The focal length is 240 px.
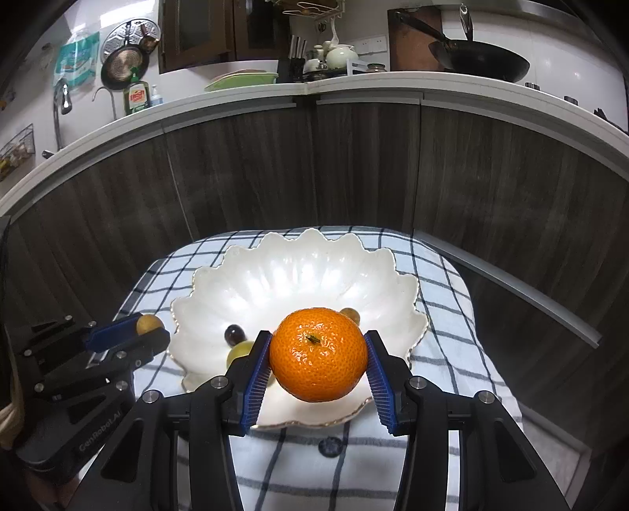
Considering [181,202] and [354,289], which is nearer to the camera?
[354,289]

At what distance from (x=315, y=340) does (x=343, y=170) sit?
2.174 feet

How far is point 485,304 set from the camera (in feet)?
1.57

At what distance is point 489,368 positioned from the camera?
21.4 centimetres

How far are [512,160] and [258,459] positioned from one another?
1.896 ft

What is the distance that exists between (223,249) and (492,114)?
593 mm

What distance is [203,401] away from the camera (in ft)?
0.21

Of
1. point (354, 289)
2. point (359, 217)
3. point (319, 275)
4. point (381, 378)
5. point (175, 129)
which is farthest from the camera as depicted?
point (359, 217)

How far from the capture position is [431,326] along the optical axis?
0.913ft

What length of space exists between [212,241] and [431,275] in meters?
0.44

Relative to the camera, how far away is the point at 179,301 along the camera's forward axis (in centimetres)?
25.8

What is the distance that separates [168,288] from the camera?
1.224 feet

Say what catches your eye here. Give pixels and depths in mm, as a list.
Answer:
- large orange mandarin [317, 354]: 94 mm
- dark grape [235, 335]: 265 mm

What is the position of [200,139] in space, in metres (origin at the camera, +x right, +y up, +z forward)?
(-0.297, 0.333, 0.491)

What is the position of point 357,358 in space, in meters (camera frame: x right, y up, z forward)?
(0.017, -0.038, 0.099)

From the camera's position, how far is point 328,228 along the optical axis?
0.49m

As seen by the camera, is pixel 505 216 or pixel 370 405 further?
pixel 505 216

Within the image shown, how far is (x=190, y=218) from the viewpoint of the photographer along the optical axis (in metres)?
0.57
